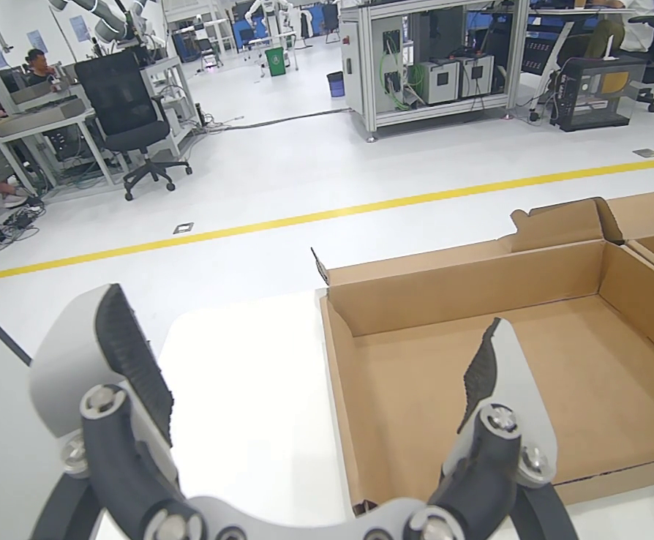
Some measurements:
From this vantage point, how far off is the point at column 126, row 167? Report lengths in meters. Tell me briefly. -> 3.10 m or so.
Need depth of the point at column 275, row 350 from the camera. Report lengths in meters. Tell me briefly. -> It's roughly 0.41 m from the lens.
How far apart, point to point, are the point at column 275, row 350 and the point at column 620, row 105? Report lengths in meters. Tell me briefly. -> About 3.52 m apart.
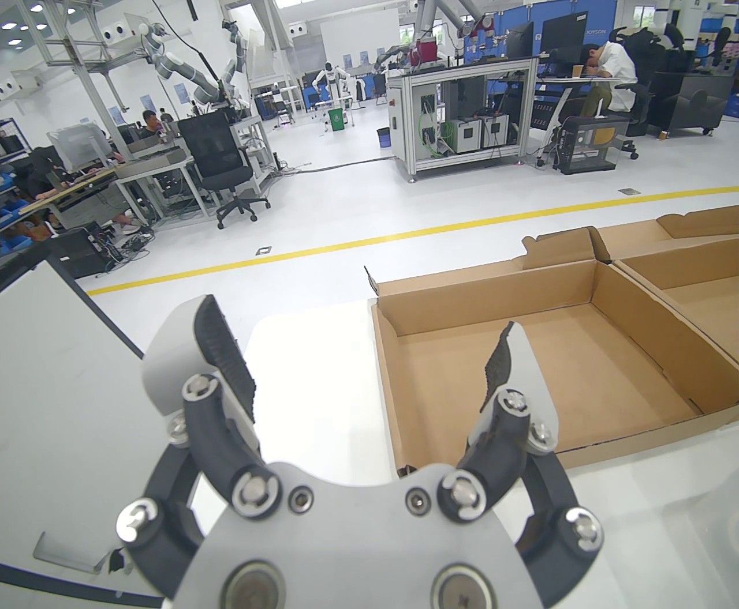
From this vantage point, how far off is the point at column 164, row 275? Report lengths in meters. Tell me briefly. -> 2.29 m or so.
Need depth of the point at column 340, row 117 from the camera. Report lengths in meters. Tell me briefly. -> It's roughly 5.31 m from the lens.
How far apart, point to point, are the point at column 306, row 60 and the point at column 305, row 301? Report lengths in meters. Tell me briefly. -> About 6.11 m apart.
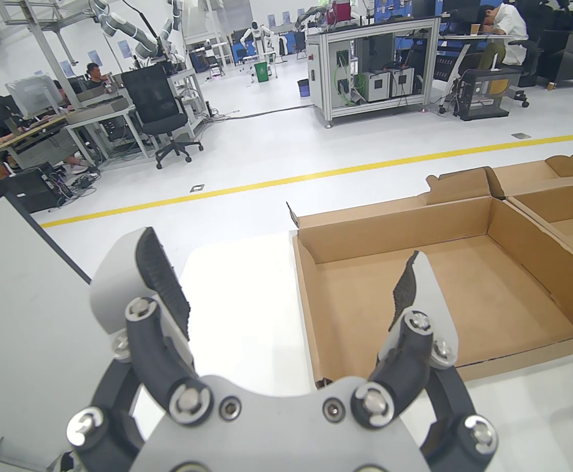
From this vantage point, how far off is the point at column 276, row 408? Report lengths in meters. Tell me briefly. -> 0.06 m or so.
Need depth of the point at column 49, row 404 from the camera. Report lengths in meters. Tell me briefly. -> It's roughly 0.37 m from the lens.
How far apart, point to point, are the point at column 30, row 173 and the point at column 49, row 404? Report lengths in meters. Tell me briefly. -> About 3.15 m apart.
